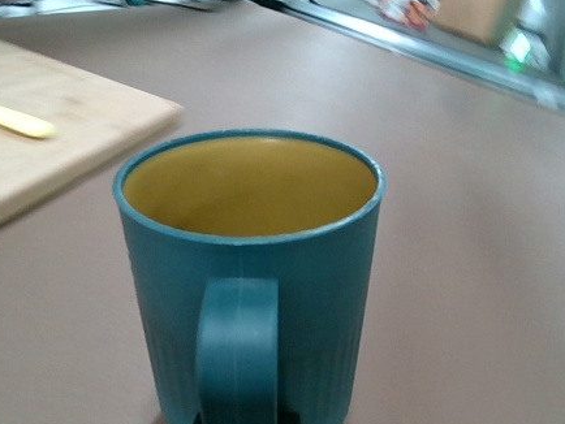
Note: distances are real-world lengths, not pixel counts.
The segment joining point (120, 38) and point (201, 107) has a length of 10.1 inches.
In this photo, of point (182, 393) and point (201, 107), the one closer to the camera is point (182, 393).
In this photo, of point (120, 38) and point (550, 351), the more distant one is point (120, 38).
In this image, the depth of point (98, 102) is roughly 17.2 inches.
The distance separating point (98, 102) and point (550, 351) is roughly 15.6 inches.
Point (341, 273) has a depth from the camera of 5.3 inches.
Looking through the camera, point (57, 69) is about 18.9 inches away.
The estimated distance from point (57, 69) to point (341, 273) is 17.3 inches.
